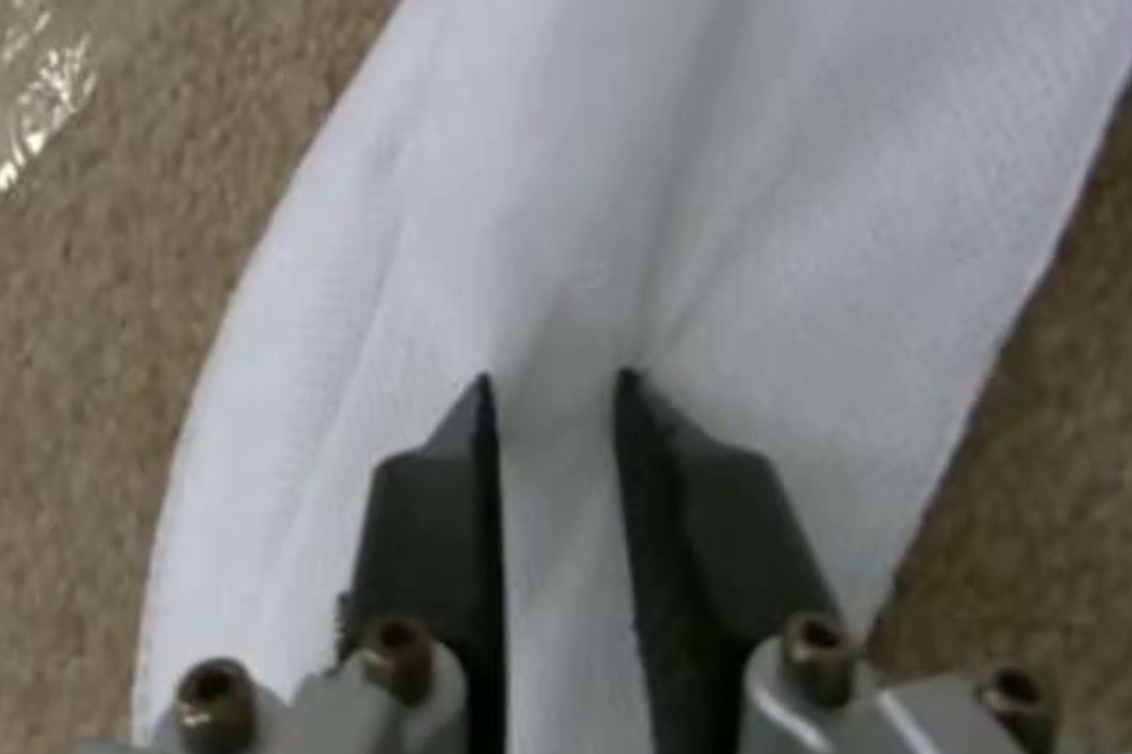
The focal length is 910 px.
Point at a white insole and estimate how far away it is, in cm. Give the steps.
Pixel: (749, 152)
Endpoints: (326, 127), (954, 452)
Size in the image = √((954 - 326)² + (452 - 127)²) = 707 px
Physical size ≈ 9.9 cm
Depth = focal length × physical size / size in the image = 910 × 9.9 / 707 = 12.7 cm
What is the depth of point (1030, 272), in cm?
10.8
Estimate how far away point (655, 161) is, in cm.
12.4
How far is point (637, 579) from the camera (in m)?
0.113
